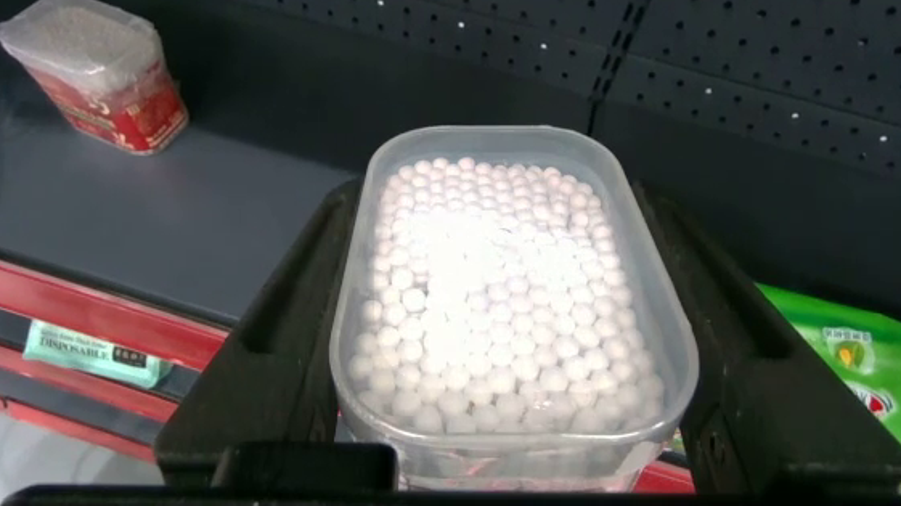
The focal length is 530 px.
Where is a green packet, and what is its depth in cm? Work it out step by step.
Pixel: (65, 347)
Edge pixels: (28, 338), (165, 373)
Size in pixels = √((165 − 28)² + (373 − 338)²) = 141 px
Physical size ≈ 18.1 cm
Distance = focal length × physical size / size in pixels = 530 × 18.1 / 141 = 68.0 cm
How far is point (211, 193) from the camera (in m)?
0.38
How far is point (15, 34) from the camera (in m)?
0.33
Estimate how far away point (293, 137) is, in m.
0.41
